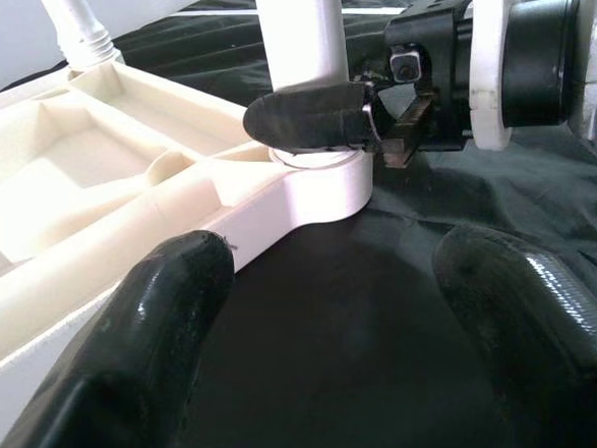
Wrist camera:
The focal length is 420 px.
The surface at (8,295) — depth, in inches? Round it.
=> about 6 inches
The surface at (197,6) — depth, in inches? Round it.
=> about 24 inches
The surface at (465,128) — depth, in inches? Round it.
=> about 7 inches
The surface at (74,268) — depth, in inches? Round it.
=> about 7 inches
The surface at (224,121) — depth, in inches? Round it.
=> about 11 inches
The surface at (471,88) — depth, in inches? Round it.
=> about 6 inches
